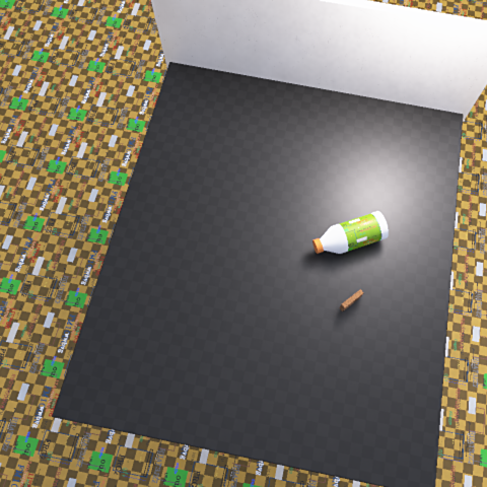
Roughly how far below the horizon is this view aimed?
~69°
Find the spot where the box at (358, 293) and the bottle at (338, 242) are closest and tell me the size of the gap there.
~8.9 centimeters
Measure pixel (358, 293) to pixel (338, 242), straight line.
~11.4 centimeters
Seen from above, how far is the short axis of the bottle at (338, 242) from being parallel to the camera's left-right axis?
~75°
